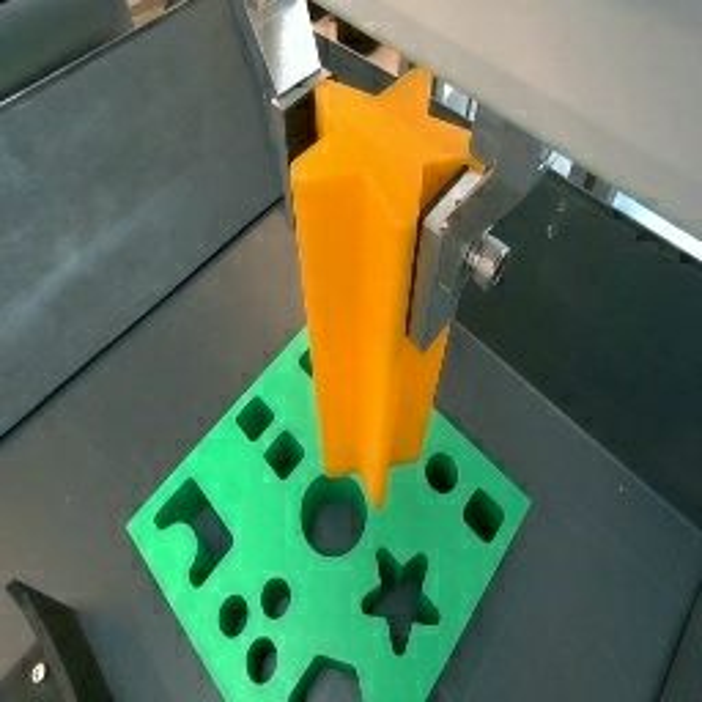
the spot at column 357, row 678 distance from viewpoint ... 12 inches.
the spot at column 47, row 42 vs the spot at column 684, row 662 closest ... The spot at column 684, row 662.
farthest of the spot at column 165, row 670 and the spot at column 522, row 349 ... The spot at column 522, row 349.
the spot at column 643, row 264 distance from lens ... 12 inches.
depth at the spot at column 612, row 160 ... 3 inches.
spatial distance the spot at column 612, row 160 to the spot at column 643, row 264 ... 12 inches.
